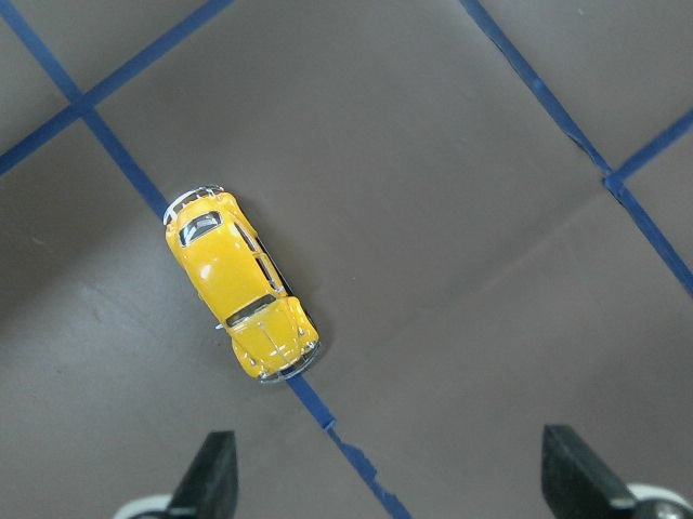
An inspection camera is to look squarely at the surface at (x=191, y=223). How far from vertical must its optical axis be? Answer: 34 degrees
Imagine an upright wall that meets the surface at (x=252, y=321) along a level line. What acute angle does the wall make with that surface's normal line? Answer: 19 degrees
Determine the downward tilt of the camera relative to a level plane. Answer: 88 degrees
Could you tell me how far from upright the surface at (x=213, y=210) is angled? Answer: 46 degrees
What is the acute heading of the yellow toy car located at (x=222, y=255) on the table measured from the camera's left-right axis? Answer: 58 degrees
